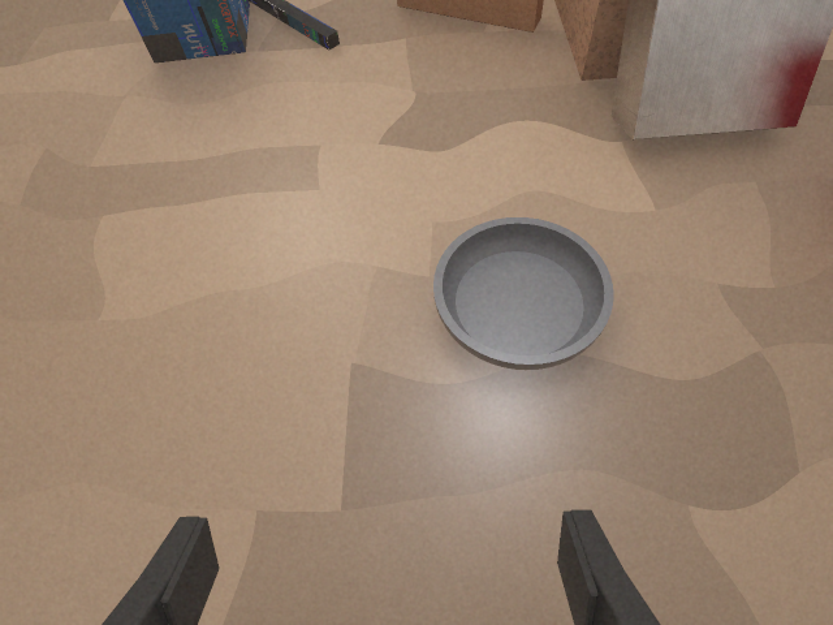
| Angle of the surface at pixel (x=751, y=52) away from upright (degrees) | 20 |
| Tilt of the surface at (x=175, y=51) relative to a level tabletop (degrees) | 90 |
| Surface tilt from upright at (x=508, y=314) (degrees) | 90 |
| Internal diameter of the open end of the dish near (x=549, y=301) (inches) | 2.7 |
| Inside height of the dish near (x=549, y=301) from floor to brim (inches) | 0.5 |
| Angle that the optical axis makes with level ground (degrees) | 58 |
